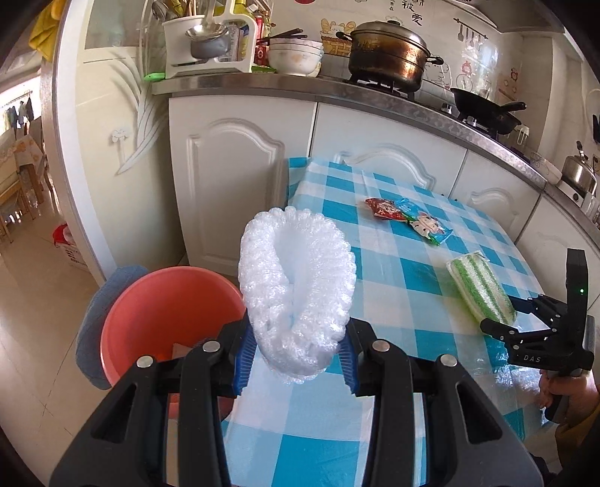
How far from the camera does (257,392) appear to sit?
0.460 feet

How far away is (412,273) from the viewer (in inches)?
10.50

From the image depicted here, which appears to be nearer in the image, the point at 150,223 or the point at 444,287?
the point at 444,287

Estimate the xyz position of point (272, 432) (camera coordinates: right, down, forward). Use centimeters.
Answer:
(-1.6, 12.9, 11.7)

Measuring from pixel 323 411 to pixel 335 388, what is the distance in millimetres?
22

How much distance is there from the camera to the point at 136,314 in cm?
28.4

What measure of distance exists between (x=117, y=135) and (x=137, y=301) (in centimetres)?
44.7

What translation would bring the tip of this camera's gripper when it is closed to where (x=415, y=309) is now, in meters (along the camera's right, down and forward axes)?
(0.131, 0.036, 0.091)

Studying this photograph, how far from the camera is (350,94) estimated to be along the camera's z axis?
0.41 metres

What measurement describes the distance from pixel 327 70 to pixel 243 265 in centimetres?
103.2

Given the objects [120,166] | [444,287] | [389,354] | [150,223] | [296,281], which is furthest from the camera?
[150,223]

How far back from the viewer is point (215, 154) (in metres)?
0.56

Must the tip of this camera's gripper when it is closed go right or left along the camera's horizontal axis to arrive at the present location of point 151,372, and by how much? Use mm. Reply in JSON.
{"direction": "left", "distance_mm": 50}

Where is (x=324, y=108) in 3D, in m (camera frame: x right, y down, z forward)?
(0.063, -0.312, 0.459)

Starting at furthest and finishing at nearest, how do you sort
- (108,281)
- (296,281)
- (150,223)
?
(150,223), (108,281), (296,281)

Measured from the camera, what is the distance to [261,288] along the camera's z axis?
9.2cm

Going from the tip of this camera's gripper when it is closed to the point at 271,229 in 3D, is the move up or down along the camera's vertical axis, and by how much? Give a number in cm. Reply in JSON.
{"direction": "up", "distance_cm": 4.3}

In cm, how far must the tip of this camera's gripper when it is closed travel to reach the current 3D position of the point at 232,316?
24.4

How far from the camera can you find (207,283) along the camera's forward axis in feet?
1.08

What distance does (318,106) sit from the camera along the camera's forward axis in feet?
1.50

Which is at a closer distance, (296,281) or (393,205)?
(296,281)

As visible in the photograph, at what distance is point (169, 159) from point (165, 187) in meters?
0.10

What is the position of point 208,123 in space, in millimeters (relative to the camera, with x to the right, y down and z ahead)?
(-229, -313, 505)

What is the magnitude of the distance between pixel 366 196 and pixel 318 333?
382mm

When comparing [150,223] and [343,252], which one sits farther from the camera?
[150,223]

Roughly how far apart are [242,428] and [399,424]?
12.5cm

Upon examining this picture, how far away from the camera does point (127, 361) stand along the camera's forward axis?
0.766 feet
